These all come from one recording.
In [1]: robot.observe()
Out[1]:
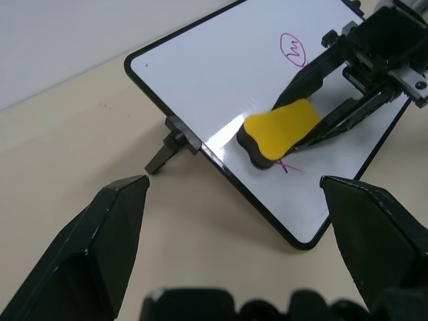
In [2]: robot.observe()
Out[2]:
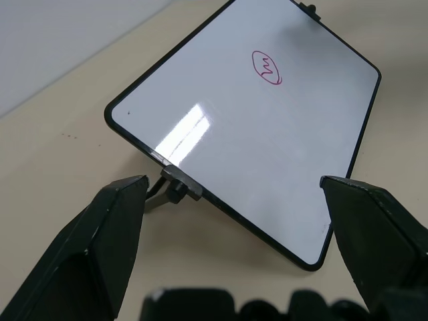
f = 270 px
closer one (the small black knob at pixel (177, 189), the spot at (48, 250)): the spot at (48, 250)
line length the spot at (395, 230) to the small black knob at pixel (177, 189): 10.2 cm
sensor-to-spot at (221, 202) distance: 16.3 cm
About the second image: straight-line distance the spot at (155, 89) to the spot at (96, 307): 13.8 cm
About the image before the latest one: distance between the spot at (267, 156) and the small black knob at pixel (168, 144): 6.2 cm
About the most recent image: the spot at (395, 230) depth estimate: 6.4 cm
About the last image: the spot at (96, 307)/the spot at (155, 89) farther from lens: the spot at (155, 89)
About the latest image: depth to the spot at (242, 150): 18.4 cm
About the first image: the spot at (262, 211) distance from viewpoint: 16.2 cm
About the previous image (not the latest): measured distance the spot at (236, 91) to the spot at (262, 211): 8.3 cm
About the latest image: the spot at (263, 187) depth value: 18.1 cm
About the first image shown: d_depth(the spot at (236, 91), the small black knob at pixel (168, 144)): 3.0 cm
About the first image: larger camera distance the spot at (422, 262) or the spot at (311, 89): the spot at (311, 89)
